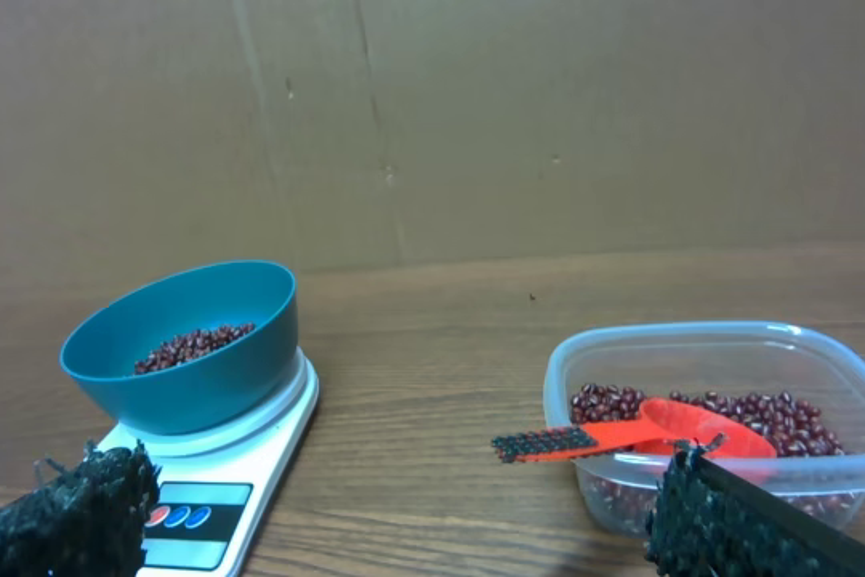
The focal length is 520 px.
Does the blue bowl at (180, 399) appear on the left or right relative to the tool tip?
left
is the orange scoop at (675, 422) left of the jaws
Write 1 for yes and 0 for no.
0
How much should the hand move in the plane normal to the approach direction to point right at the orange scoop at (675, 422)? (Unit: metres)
right: 0.138 and down: 0.108
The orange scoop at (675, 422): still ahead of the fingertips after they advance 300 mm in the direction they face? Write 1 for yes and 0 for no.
0
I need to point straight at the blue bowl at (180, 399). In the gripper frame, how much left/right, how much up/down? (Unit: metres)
left: 0.145 and down: 0.126
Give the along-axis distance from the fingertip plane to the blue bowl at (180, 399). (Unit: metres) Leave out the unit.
0.190
